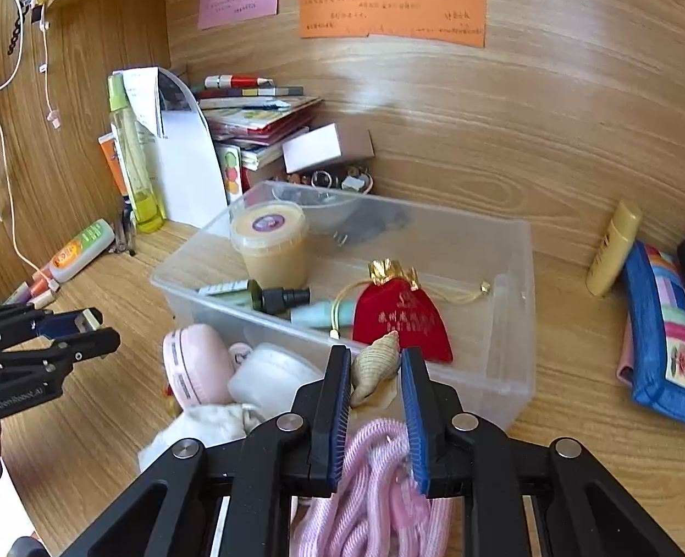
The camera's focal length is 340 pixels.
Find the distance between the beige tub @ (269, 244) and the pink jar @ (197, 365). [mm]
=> 113 mm
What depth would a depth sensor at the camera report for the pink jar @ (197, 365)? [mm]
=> 184 mm
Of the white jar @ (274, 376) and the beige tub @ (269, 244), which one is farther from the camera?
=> the beige tub
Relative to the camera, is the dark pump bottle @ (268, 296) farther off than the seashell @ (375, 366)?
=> yes
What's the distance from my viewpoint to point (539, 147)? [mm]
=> 274 mm
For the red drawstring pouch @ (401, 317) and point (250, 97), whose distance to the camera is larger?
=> point (250, 97)
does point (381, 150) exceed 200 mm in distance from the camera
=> yes
